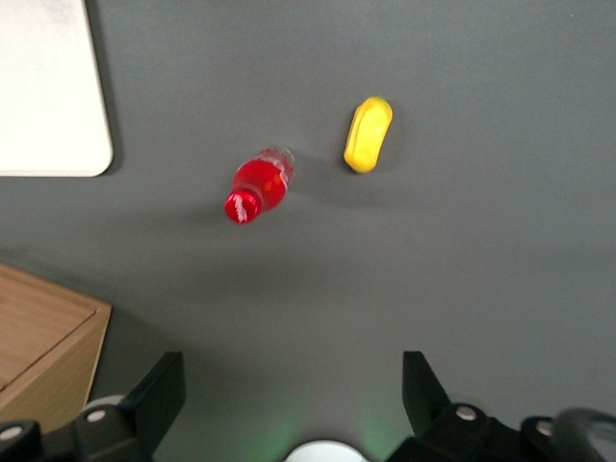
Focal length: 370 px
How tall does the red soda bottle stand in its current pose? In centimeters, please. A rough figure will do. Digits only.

18

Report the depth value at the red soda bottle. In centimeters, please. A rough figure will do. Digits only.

32

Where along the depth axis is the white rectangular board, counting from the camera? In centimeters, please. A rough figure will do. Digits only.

45

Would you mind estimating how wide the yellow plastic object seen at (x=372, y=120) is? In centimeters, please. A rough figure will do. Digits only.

4

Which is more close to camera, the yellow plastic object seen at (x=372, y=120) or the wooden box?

yellow plastic object

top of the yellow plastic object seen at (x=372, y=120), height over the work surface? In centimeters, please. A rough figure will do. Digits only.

5

